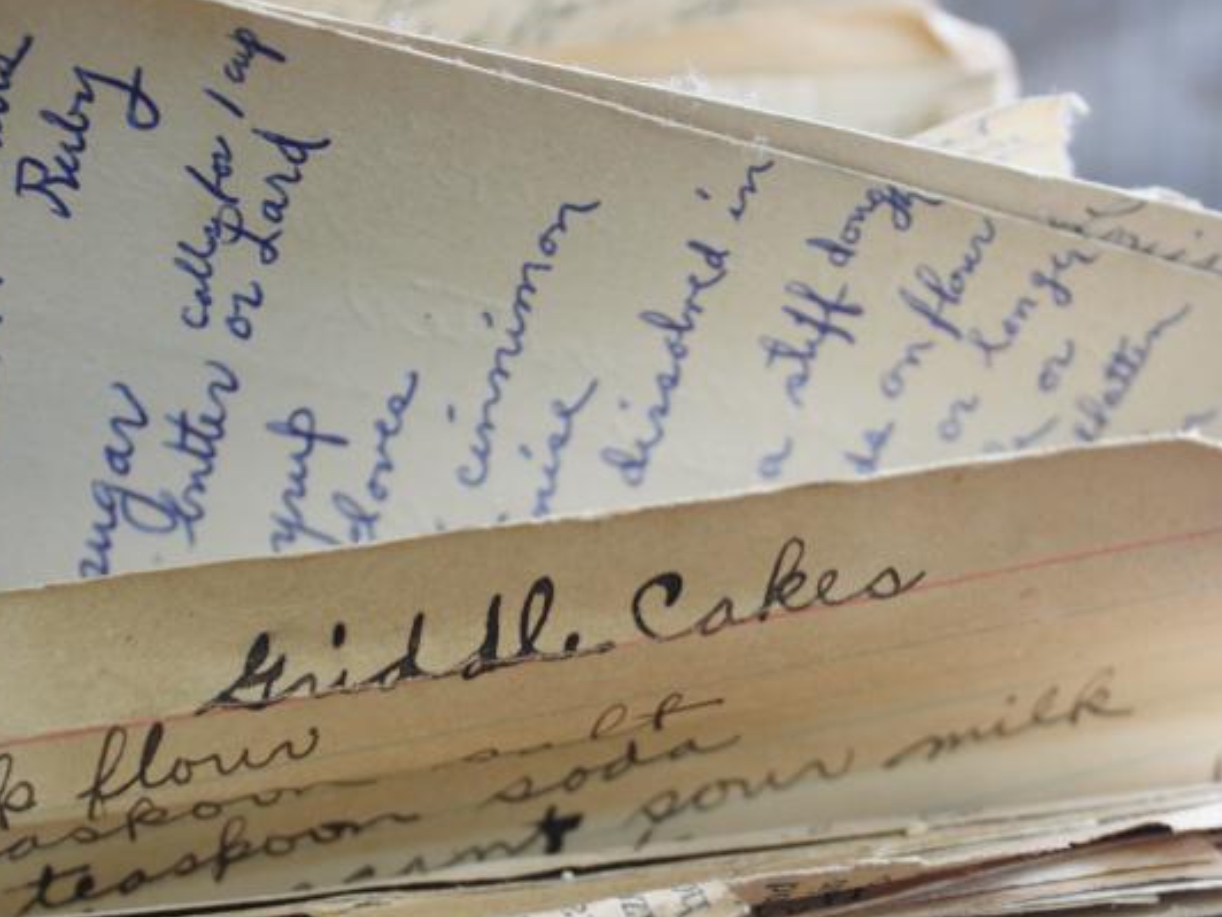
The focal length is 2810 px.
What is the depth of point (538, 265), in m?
0.213
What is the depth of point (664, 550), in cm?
20.6
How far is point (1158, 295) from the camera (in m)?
0.224
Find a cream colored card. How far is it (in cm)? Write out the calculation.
Position in the image: (825, 63)
Edge pixels: (540, 54), (1014, 72)
Size in pixels = sqrt((1014 - 540)^2 + (72 - 54)^2) = 474 px
True size: about 4.4 cm
Distance from the camera = focal length * true size / size in pixels = 2810 * 4.4 / 474 = 26.1 cm
